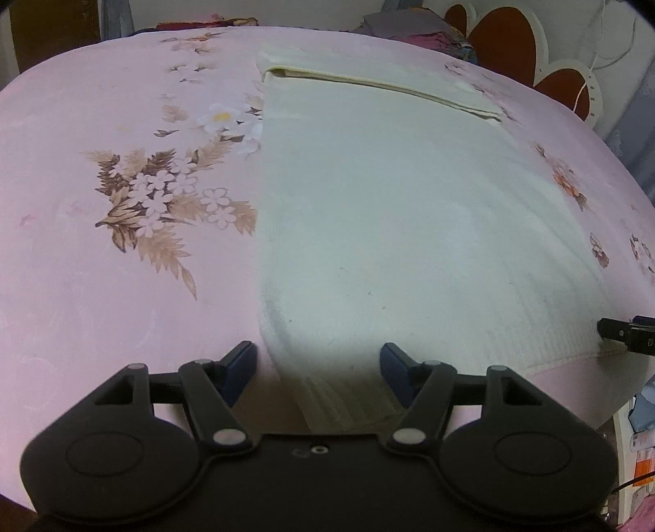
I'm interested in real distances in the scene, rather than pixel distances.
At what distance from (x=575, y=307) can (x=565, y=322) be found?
0.096ft

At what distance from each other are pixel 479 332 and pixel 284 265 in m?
0.128

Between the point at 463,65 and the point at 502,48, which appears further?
the point at 502,48

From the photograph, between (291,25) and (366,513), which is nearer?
(366,513)

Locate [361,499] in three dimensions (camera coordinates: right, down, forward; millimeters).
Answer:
(7, 39, 42)

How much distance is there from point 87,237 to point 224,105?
196 millimetres

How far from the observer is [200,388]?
0.270ft

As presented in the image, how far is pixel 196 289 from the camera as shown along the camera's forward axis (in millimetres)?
158

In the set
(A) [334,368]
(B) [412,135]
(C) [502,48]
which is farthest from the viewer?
(C) [502,48]

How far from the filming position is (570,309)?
194mm

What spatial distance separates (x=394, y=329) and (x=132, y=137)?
28.0 cm

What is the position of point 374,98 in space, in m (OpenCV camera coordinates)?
(0.067, -0.223, 0.329)

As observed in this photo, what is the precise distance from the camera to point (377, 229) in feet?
0.664

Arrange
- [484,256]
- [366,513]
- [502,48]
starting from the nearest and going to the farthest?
[366,513]
[484,256]
[502,48]

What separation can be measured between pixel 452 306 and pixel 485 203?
0.130 metres

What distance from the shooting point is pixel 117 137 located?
225 millimetres

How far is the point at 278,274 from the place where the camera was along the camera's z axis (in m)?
0.171

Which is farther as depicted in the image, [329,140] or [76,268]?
[329,140]

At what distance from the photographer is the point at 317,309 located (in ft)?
0.533

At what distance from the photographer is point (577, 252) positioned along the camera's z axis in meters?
0.244

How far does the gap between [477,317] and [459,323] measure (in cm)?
1.6

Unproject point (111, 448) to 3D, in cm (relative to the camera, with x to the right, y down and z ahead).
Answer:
(-4.5, 3.7, 4.6)

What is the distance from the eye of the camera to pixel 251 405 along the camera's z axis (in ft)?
0.430
